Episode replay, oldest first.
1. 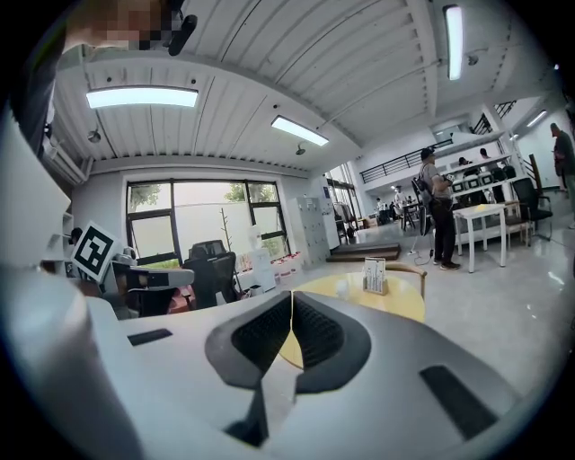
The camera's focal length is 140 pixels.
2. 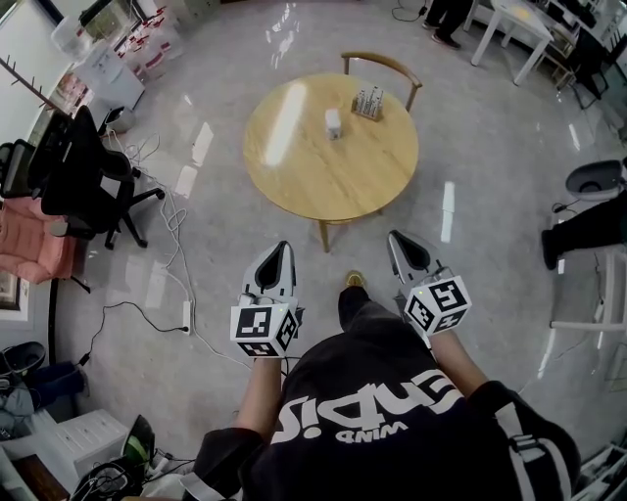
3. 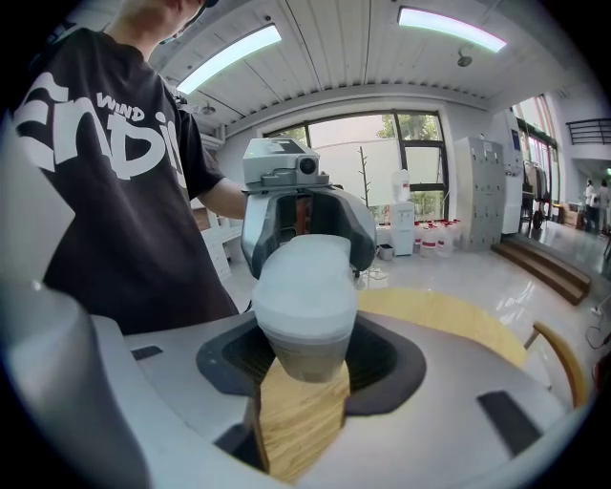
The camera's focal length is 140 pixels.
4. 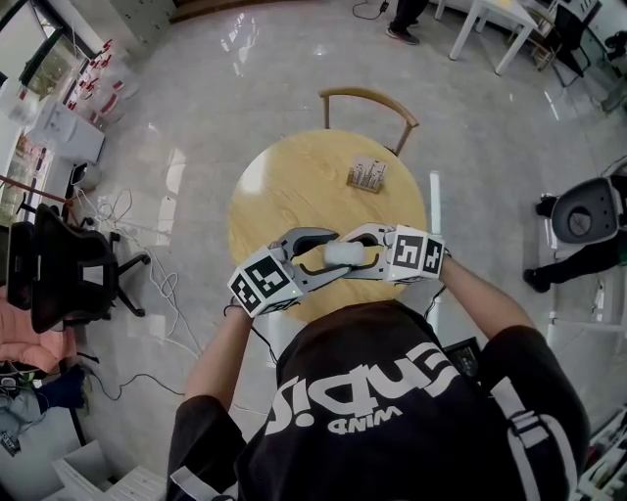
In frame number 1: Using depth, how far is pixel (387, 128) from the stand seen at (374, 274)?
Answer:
12.3 feet
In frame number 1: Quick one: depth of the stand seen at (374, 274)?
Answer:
1.6 feet
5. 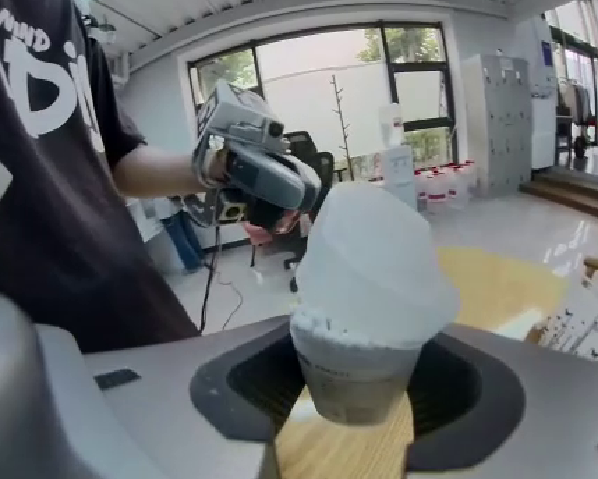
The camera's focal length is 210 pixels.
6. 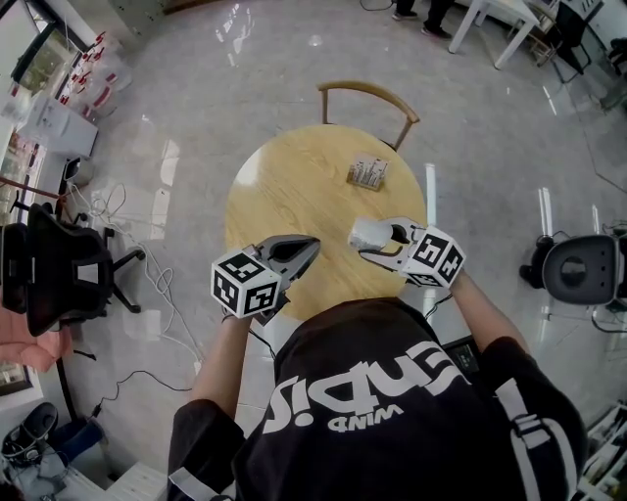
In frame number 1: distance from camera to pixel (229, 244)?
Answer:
7.5 feet
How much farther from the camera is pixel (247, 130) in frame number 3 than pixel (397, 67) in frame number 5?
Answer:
1.1 feet
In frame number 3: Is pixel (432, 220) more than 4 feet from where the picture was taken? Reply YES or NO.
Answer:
YES
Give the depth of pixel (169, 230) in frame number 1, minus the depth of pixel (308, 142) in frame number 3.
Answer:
-1.4 feet
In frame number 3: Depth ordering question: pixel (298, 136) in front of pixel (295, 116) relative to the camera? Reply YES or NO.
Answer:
NO
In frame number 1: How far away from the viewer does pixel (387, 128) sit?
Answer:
7.9 feet
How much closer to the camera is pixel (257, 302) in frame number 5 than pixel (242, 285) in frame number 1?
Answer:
2.1 feet
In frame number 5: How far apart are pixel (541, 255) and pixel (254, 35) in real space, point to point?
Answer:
12.8 feet
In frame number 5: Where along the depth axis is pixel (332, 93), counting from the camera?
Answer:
7.8 feet
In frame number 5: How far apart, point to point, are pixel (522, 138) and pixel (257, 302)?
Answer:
12.0 feet
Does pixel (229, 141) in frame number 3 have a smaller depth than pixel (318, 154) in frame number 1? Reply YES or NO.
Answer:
YES
